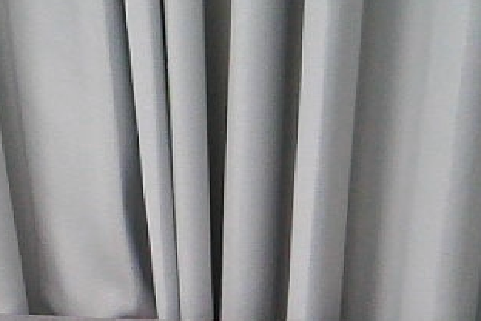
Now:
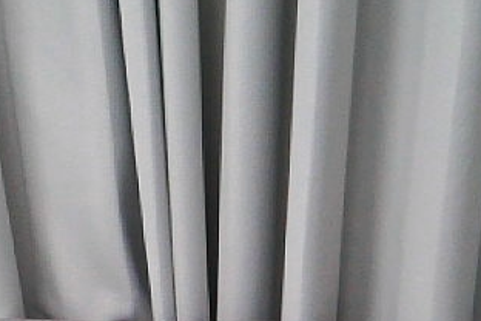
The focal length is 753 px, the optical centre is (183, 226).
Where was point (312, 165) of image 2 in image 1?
[316, 162]
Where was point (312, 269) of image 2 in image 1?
[316, 266]
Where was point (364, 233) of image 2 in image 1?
[369, 230]
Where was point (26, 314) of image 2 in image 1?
[30, 309]
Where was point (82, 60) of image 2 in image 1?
[86, 56]
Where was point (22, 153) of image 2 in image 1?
[26, 149]
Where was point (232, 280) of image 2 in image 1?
[236, 276]
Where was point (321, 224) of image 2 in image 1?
[325, 221]
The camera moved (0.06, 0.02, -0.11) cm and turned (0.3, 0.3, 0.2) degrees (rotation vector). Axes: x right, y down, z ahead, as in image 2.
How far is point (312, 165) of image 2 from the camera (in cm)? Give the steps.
Same point in image 1: (316, 162)
Lens distortion: small
Corrected for the turn = (316, 162) rotated by (-0.3, -0.3, -0.2) degrees = (312, 166)
Disparity in y = 166 - 165 = 1 px, too small to triangulate
Depth by eye: about 63.0 cm
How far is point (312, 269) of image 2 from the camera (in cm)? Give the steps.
Same point in image 1: (316, 266)
Lens distortion: small
Corrected for the turn = (316, 266) rotated by (-0.3, -0.3, -0.2) degrees = (312, 269)
Disparity in x = 312 - 312 = 0 px, too small to triangulate
Depth by eye: about 65.2 cm
